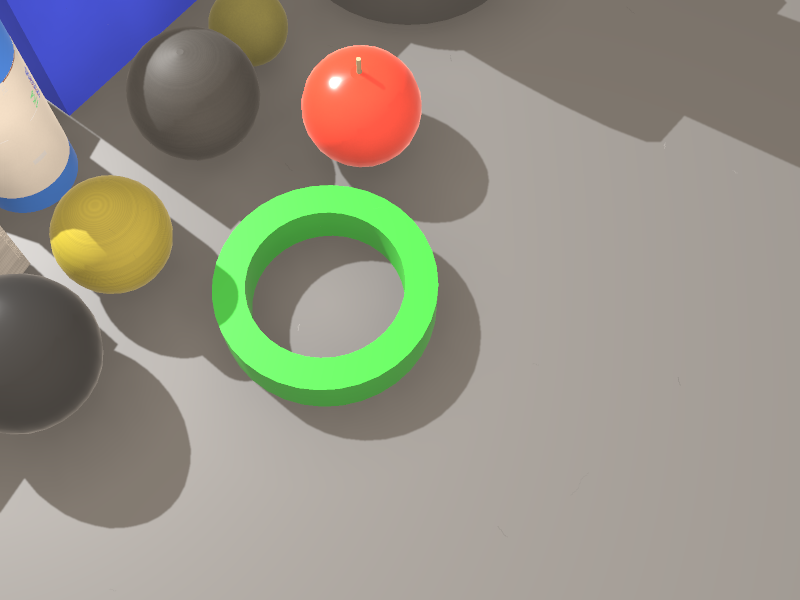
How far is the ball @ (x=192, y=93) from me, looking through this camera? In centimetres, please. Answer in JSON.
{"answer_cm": 45.7}
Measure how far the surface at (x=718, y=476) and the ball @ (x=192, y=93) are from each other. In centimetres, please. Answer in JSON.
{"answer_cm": 30.3}
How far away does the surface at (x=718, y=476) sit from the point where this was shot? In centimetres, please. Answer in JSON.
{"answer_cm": 44.1}
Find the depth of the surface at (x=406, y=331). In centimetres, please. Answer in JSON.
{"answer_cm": 44.5}
